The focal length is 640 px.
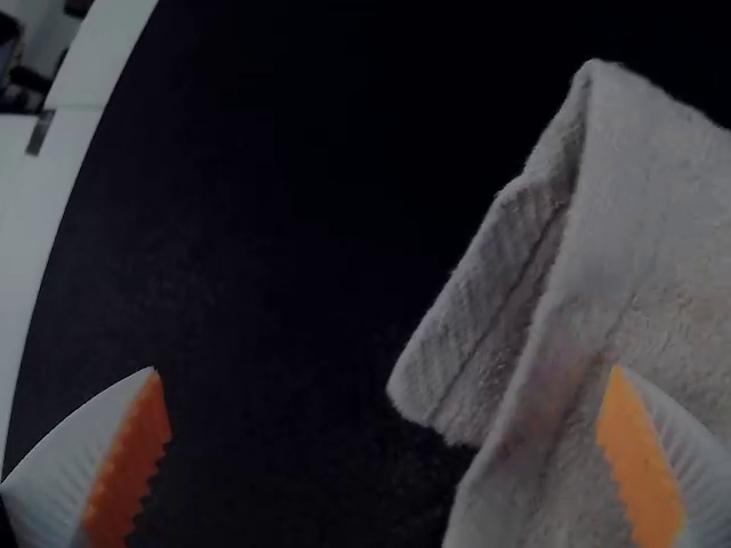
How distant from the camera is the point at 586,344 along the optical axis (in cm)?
11.3

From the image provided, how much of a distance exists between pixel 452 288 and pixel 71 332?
308 mm

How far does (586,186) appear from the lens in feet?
0.328

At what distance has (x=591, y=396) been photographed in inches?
4.70

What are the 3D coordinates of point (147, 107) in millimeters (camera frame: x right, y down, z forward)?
(-142, -112, 360)

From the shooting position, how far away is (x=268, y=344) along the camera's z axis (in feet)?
0.843

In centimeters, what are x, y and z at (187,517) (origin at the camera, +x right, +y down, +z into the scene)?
(-8.7, 10.9, 26.6)

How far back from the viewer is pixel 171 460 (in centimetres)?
27.8

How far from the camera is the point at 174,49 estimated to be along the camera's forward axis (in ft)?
1.179

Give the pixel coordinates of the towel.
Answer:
(652, 250)

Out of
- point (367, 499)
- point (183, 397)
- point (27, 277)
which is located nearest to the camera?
point (367, 499)

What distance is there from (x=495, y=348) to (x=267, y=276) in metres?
0.148

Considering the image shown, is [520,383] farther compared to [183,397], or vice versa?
[183,397]

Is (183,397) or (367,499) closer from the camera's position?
(367,499)

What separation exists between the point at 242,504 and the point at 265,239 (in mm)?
115

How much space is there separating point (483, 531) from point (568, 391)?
1.47 inches

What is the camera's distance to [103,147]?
0.384 meters

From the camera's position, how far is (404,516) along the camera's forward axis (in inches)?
8.09
